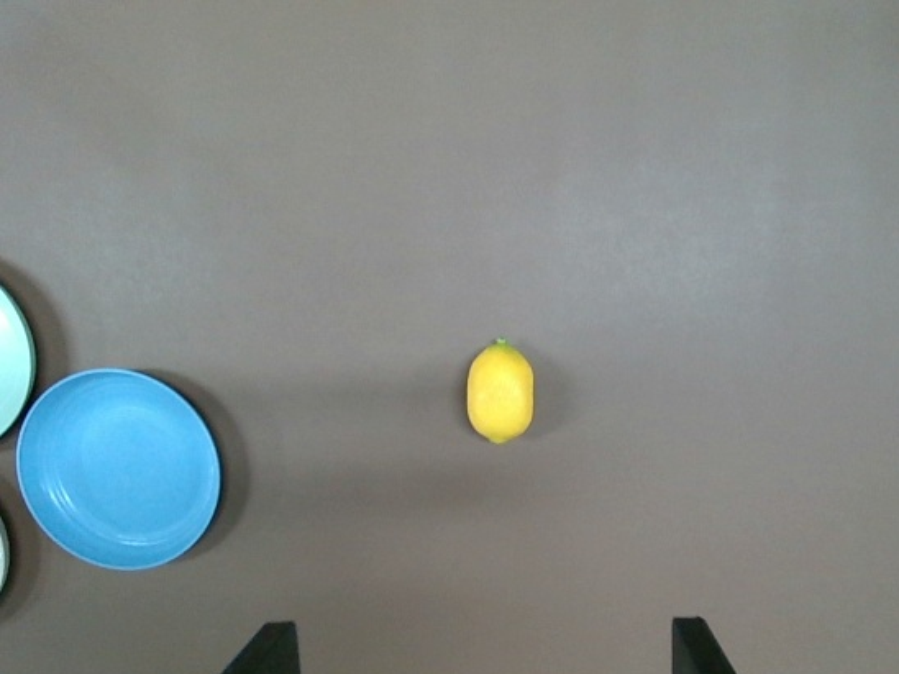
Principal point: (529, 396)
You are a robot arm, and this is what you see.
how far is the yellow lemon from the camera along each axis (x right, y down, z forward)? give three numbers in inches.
(-0.9, -0.1, 21.4)
